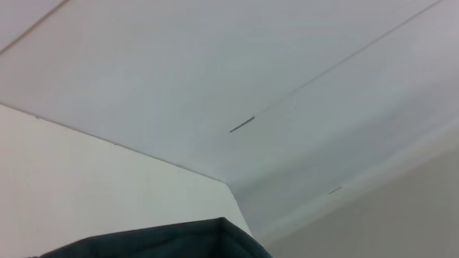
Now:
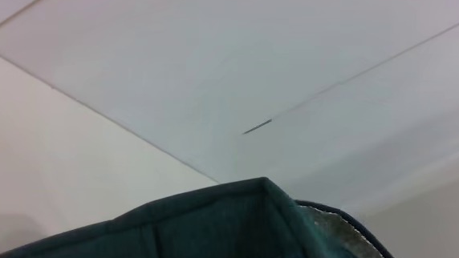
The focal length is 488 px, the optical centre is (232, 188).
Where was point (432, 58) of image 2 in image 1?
[405, 42]
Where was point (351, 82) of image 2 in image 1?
[327, 73]
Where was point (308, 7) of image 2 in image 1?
[270, 16]
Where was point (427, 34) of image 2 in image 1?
[395, 21]
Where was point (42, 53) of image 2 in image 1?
[22, 90]
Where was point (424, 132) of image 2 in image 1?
[413, 107]
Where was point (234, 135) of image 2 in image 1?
[221, 135]
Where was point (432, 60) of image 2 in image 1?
[406, 43]
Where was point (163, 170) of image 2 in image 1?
[155, 176]
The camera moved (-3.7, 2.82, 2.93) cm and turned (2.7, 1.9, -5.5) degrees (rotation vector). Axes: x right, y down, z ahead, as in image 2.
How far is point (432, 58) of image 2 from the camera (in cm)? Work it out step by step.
Match in image 1: (405, 42)
Lens distortion: small
Without the rotation = (405, 42) rotated by (-2.7, -1.9, 5.5) degrees = (397, 84)
Disparity in x = 397 − 432 = -35 px
Pixels from centre = 397 − 232 = 165 px
Depth = (focal length × move right − pixels from centre × move ahead) ÷ disparity = (488 × (-3.7) − 165 × 2.93) ÷ (-35) = (-1805.6 − 483.45) ÷ (-35) = -2289.05 ÷ (-35) = 65.4 cm
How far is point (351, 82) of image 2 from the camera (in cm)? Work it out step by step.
Match in image 1: (327, 73)
Lens distortion: small
Without the rotation = (327, 73) rotated by (-2.7, -1.9, 5.5) degrees = (319, 106)
Disparity in x = 319 − 351 = -32 px
Pixels from centre = 319 − 232 = 87 px
Depth = (focal length × move right − pixels from centre × move ahead) ÷ disparity = (488 × (-3.7) − 87 × 2.93) ÷ (-32) = (-1805.6 − 254.91) ÷ (-32) = -2060.51 ÷ (-32) = 64.4 cm
